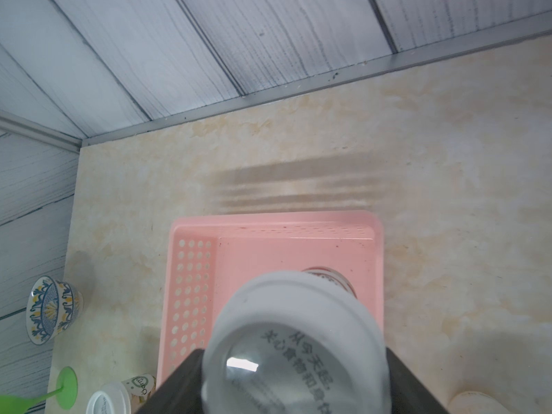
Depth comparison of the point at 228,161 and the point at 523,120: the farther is the point at 228,161.
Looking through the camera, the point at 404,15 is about 25.2 cm away.
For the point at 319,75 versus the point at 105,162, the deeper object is the point at 105,162.
